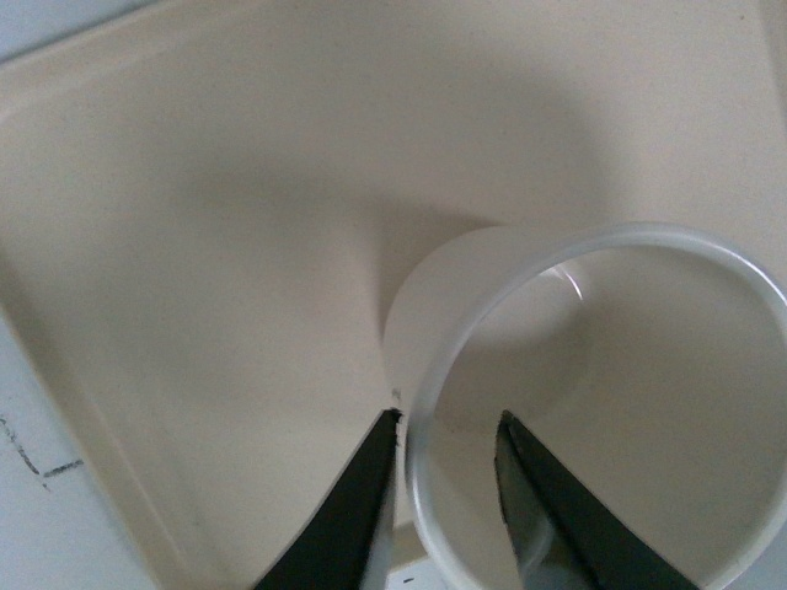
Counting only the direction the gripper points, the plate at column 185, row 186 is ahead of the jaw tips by 8 cm.
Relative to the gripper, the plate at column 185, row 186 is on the left.
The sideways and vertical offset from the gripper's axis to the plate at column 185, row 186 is 8 cm to the left and 2 cm up.
